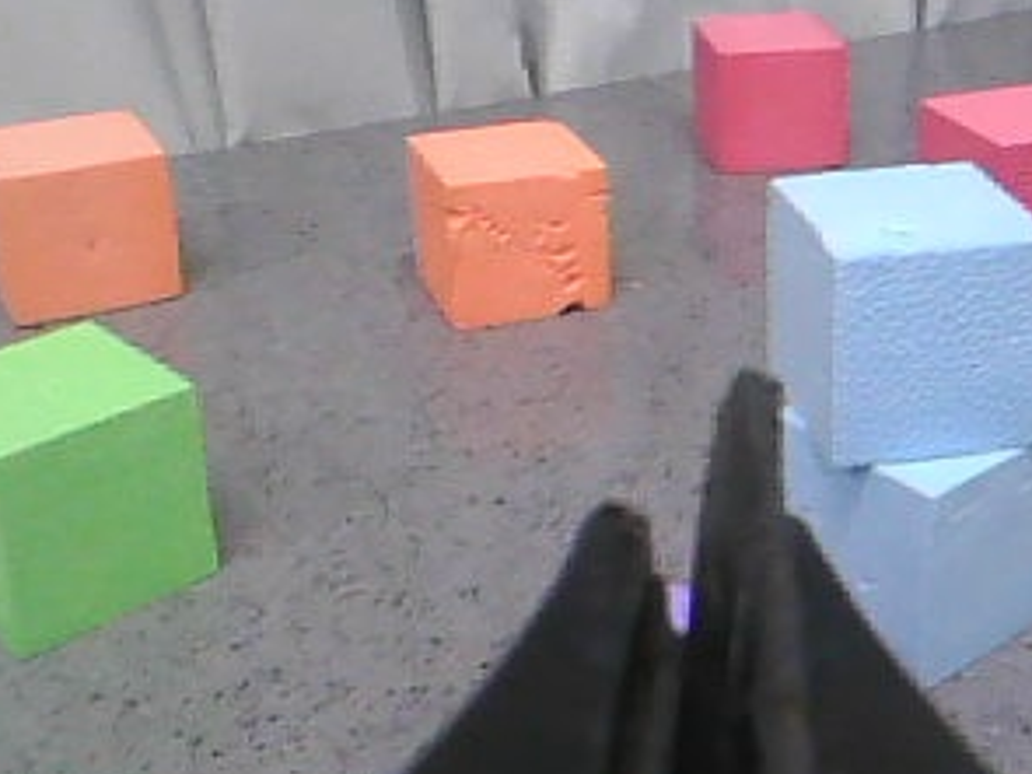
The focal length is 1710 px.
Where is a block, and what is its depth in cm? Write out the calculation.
Pixel: (54, 446)
Opposite edges: (17, 346), (104, 619)
Size in pixels = √((104 − 17)² + (619 − 346)²) = 287 px
True size ≈ 8.2 cm
Depth = focal length × true size ÷ size in pixels = 1710 × 8.2 ÷ 287 = 48.9 cm
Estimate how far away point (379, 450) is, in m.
0.565
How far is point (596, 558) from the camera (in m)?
0.112
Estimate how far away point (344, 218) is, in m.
0.747
